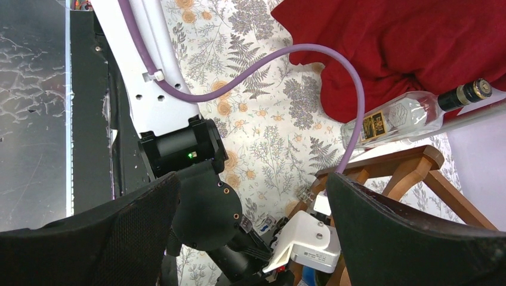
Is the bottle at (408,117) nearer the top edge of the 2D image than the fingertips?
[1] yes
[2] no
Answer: [1] yes
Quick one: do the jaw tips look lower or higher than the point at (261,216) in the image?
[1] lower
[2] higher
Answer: [2] higher
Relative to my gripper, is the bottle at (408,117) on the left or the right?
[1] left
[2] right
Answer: [2] right
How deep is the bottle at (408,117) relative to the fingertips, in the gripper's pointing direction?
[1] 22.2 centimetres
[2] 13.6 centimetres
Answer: [1] 22.2 centimetres
